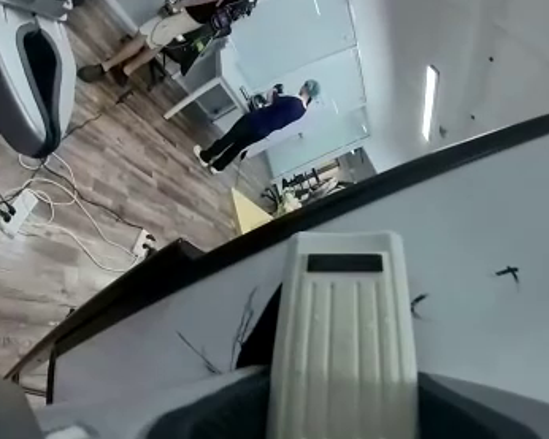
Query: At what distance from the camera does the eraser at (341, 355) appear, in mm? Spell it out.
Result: seventy-six millimetres
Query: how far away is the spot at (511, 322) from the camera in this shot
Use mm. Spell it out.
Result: seventy-two millimetres
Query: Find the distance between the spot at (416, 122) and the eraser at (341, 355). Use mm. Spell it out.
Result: five thousand five hundred fifty-two millimetres
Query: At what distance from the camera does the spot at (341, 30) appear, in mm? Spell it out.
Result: three thousand two hundred thirty-four millimetres
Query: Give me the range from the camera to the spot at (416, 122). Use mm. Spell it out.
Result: four thousand three hundred twenty-one millimetres
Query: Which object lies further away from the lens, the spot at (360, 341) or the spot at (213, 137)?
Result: the spot at (213, 137)
